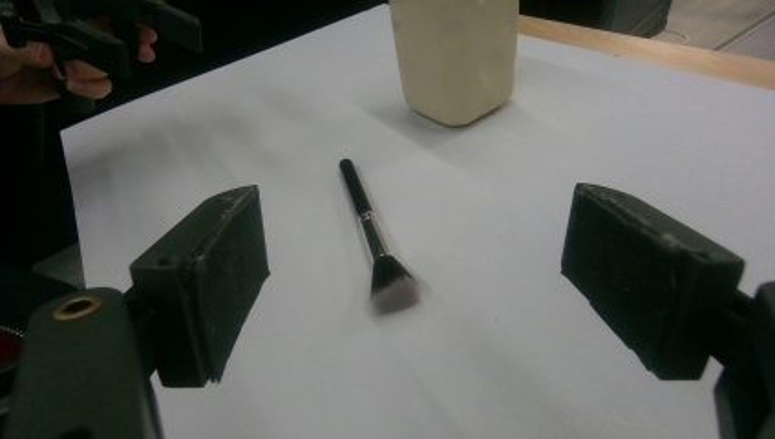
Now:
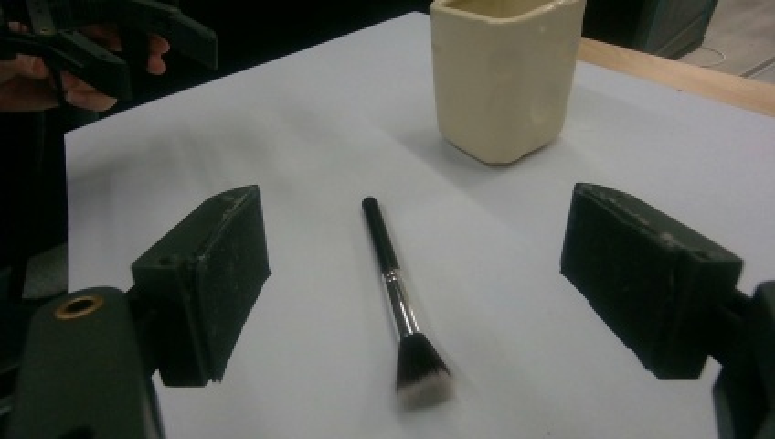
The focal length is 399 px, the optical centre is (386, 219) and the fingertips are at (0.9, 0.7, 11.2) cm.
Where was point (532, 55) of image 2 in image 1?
[476, 25]
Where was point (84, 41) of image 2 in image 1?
[87, 27]
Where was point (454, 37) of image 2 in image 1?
[410, 13]
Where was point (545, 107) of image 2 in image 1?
[494, 72]
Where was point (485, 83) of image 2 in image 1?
[438, 52]
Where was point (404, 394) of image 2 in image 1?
[377, 297]
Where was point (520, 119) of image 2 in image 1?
[472, 85]
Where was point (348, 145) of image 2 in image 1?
[325, 120]
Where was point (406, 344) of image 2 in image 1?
[378, 262]
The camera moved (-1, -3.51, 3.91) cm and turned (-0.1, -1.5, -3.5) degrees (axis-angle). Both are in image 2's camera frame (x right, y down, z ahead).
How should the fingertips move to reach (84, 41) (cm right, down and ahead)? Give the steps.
In image 1: (87, 27)
Lens distortion: small
With the camera's turn undone = (87, 27) rotated by (0.1, 1.5, 3.5) degrees = (115, 12)
Parallax in x = 115 - 84 = 31 px
Pixels from centre = 115 - 386 = -271 px
Depth = (focal length * move right - pixels from centre * move ahead) / parallax = (399 * (-1) - (-271) * 3.91) / 31 = (-399 - (-1059.61)) / 31 = 660.61 / 31 = 21.3 cm
Right of the camera ~ -16.3 cm
Down from the camera ~ -9.6 cm
Offset = (right, down, depth) - fingertips = (-16.3, -9.6, 21.3) - (0.9, 0.7, 11.2) = (-17.2, -10.3, 10.1) cm
Is that point where the fingertips would close? no
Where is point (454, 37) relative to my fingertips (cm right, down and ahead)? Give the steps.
In image 1: (410, 13)
Lens distortion: small
With the camera's turn undone = (410, 13) rotated by (0.1, 1.5, 3.5) degrees = (433, 14)
Parallax in y = 14 - 37 = -23 px
Pixels from centre = 14 - 219 = -205 px
Depth = (focal length * move down - pixels from centre * move ahead) / parallax = (399 * (-3.51) - (-205) * 3.91) / (-23) = (-1400.49 - (-801.55)) / (-23) = -598.94 / (-23) = 26.0 cm
Right of the camera = (x - centre x) * depth / focal length = (454 - 386) * 26.0 / 399 = 4.4 cm
Down from the camera = (y - centre y) * depth / focal length = (37 - 219) * 26.0 / 399 = -11.9 cm
Offset = (right, down, depth) - fingertips = (4.4, -11.9, 26.0) - (0.9, 0.7, 11.2) = (3.5, -12.6, 14.8) cm
Is that point where the fingertips would close? no
